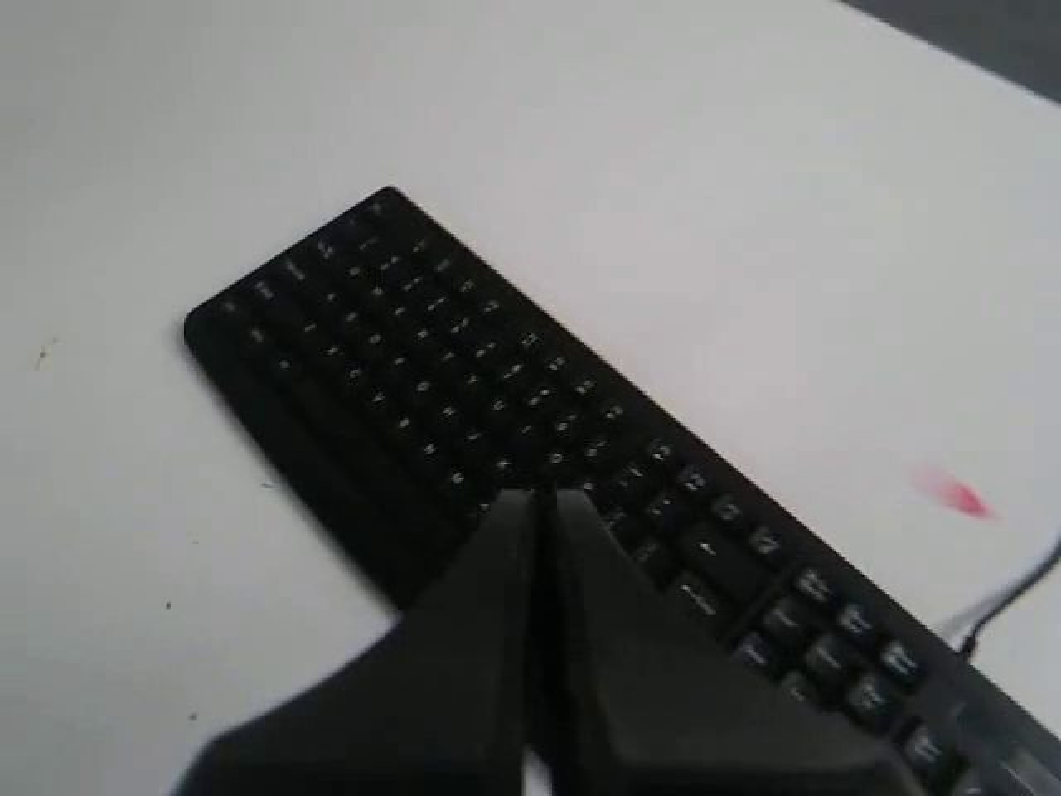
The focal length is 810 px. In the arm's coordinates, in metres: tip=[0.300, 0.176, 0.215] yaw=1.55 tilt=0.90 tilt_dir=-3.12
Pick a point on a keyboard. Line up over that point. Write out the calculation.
Keyboard: pixel (406, 388)
Going straight down, the gripper lands at: (549, 759)
Error right in the picture ≈ -0.066 m
Error up in the picture ≈ 0.154 m
Picture right, in the arm's axes = (cos(yaw), sin(yaw)) = (cos(1.55), sin(1.55)) = (0.021, 1.000)
Picture up, in the arm's axes = (-sin(yaw), cos(yaw)) = (-1.000, 0.021)
Move = error right · picture right + error up · picture up = -0.066 · (0.021, 1.000) + 0.154 · (-1.000, 0.021) = (-0.155, -0.063) m
New position = tip + move = (0.300, 0.176) + (-0.155, -0.063) = (0.145, 0.113) m
Length of the move = √((-0.155)² + (-0.063)²) = 0.167 m
Already lined up (within 0.02 m)? 0.167 ≥ 0.02, so no
